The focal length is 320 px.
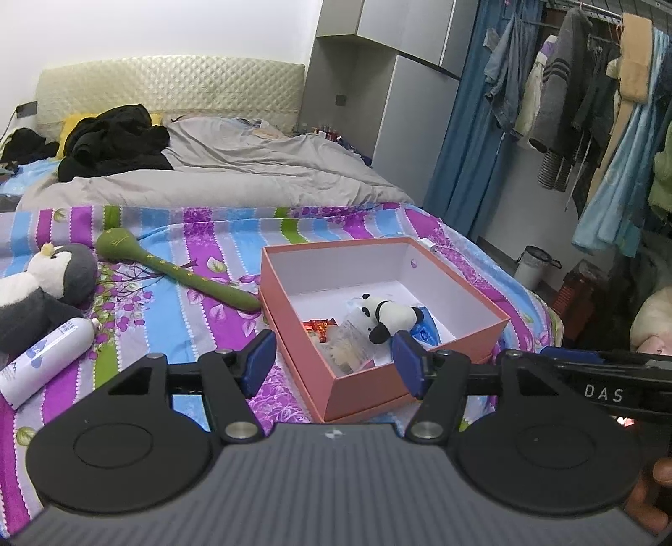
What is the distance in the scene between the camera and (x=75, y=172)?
0.751 metres

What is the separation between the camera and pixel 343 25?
5.044 ft

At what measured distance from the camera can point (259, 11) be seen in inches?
60.63

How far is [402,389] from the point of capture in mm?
401

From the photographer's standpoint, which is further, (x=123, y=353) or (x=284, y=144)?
(x=284, y=144)

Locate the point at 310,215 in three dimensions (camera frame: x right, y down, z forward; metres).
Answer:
(-0.073, -0.145, 0.919)

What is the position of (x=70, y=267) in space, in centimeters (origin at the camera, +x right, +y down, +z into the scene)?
(-46.8, 0.5, 40.8)

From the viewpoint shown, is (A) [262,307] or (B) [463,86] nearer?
(A) [262,307]

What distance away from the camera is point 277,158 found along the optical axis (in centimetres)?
111.4

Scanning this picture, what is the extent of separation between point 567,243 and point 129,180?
252.2 centimetres

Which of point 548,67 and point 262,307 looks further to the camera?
point 548,67

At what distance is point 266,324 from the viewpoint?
1.773ft

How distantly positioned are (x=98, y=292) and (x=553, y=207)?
2.519 meters

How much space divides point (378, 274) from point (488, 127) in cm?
196.9

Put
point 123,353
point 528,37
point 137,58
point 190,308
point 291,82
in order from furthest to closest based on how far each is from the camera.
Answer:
point 291,82 > point 137,58 > point 528,37 > point 190,308 > point 123,353

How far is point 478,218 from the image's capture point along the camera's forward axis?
2.315 m

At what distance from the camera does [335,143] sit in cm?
145.9

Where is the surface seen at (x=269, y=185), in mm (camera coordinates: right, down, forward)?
(-191, -230, 883)

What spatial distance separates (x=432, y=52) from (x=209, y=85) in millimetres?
1536

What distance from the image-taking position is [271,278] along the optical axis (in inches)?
19.57

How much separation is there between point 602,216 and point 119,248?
5.287ft

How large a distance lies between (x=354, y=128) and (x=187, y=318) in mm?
2064

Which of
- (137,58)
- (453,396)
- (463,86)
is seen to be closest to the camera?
(453,396)
